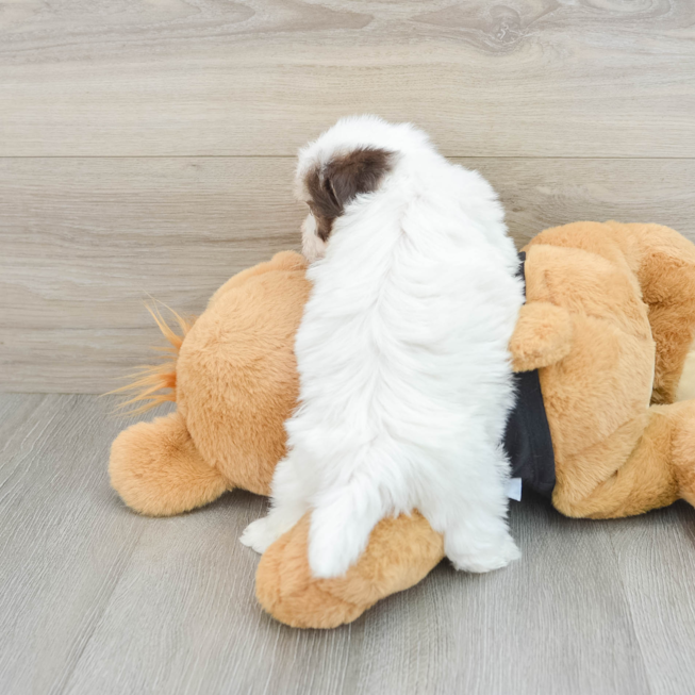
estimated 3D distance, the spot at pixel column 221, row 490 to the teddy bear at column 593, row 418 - 0.267m.
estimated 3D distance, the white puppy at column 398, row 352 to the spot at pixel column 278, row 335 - 0.106m.
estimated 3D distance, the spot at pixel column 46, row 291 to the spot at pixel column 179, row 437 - 0.211m.
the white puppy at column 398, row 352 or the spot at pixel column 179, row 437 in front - The white puppy at column 398, row 352.
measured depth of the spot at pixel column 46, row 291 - 0.762m.
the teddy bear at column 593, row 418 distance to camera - 0.574m.
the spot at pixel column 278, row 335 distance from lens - 0.595m.
